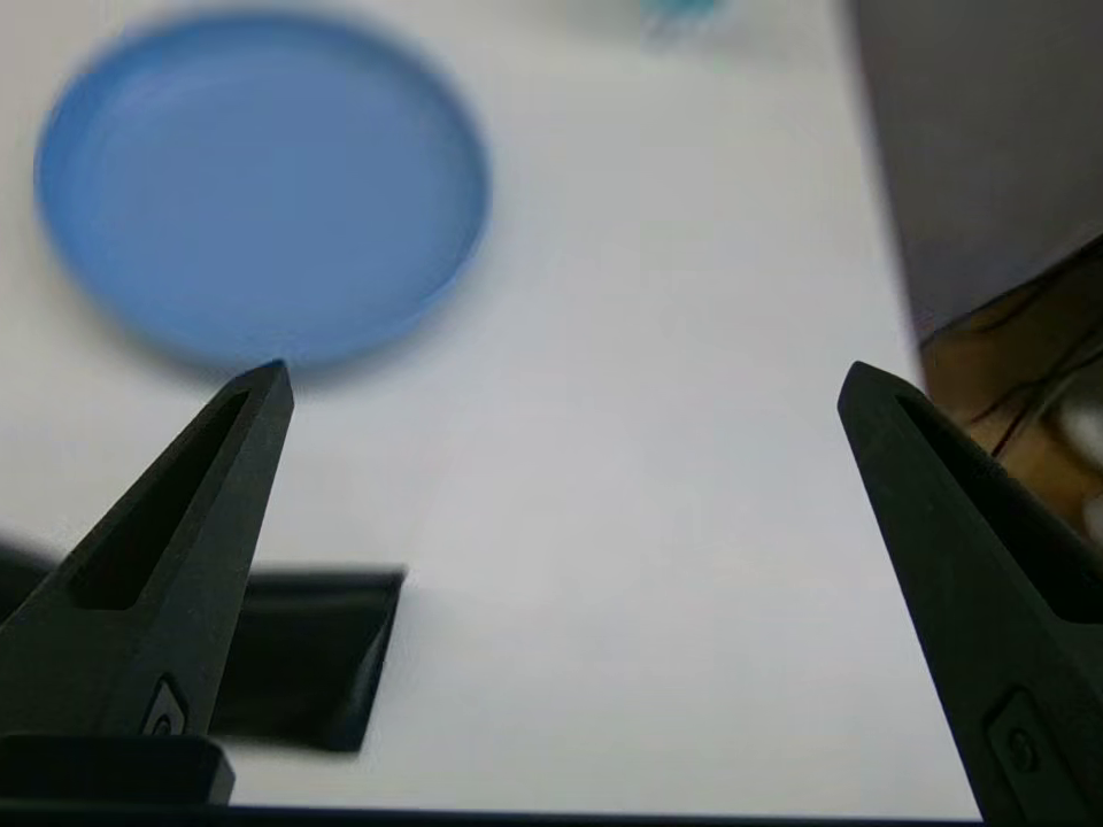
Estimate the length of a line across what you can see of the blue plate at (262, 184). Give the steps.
True size ≈ 20.4 cm
Edge pixels: (34, 185), (488, 195)
Size in the image = √((488 - 34)² + (195 - 185)²) = 454 px
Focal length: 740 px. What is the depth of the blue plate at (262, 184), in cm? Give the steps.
Distance from the camera = focal length · true size / size in the image = 740 · 20.4 / 454 = 33.3 cm
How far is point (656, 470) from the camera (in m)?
0.349
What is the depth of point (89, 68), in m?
0.347
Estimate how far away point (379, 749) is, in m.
0.279
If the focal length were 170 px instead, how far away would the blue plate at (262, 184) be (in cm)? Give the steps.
Distance from the camera = focal length · true size / size in the image = 170 · 20.4 / 454 = 7.6 cm
